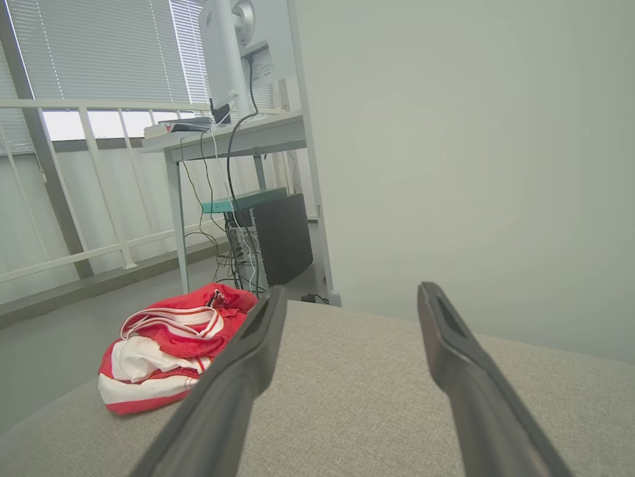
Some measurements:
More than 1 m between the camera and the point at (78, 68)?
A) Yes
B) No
A
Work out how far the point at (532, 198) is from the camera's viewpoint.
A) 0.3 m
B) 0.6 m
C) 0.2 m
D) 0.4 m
B
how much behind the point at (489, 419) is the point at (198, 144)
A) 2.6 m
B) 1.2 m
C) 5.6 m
B
